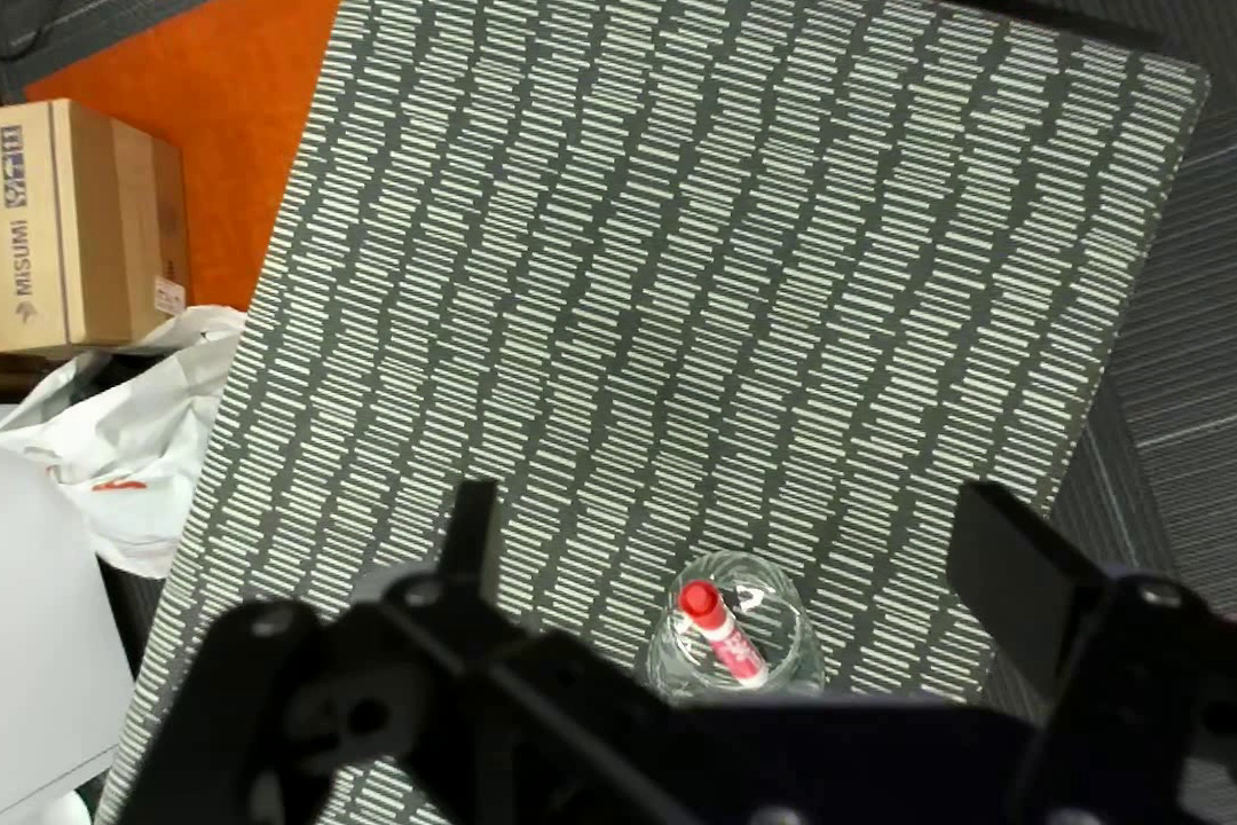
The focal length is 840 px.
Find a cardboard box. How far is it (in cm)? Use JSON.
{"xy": [36, 185], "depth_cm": 97.3}
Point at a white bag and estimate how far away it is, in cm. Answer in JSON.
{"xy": [117, 442], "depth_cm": 92.5}
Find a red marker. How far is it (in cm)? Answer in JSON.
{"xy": [702, 605], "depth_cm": 37.0}
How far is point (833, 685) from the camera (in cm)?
46.6
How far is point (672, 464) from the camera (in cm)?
47.6
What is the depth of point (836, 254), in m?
0.458
